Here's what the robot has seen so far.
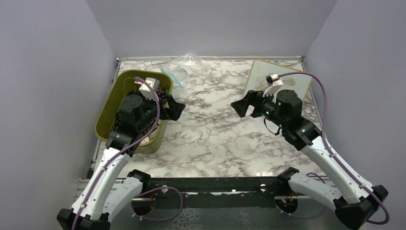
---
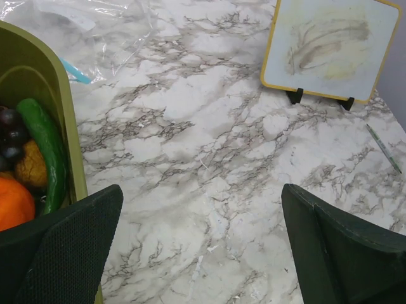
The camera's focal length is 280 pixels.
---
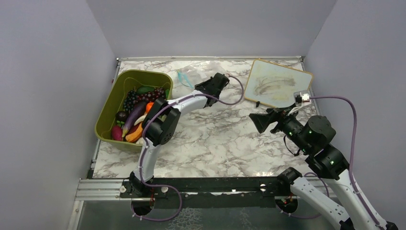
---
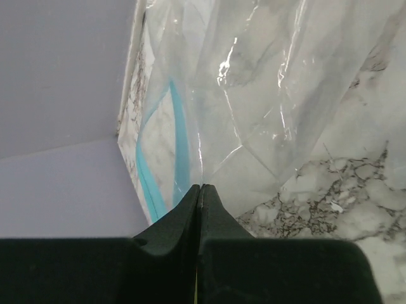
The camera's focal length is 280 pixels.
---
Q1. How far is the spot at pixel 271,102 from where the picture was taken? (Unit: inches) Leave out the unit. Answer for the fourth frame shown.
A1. 8.3

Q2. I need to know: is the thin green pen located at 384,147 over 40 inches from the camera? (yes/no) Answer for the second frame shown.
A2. no

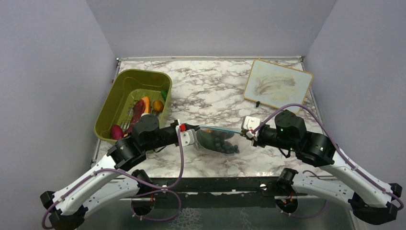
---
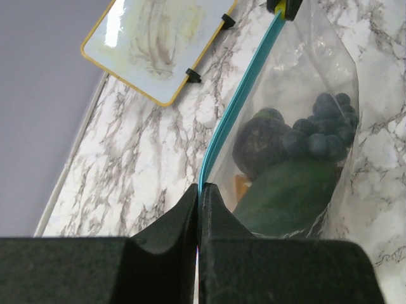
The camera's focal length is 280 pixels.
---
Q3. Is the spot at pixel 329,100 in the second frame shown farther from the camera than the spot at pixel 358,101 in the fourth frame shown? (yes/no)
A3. yes

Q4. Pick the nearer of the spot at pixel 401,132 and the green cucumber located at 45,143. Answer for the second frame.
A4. green cucumber located at 45,143

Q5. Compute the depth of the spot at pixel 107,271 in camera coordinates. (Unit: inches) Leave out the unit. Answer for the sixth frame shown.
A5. 1.2

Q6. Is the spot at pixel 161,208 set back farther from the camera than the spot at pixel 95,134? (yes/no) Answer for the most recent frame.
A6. no

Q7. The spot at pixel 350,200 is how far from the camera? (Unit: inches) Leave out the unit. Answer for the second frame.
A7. 20.9

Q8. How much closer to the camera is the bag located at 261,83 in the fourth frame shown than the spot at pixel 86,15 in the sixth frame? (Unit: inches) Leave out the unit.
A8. 22.7

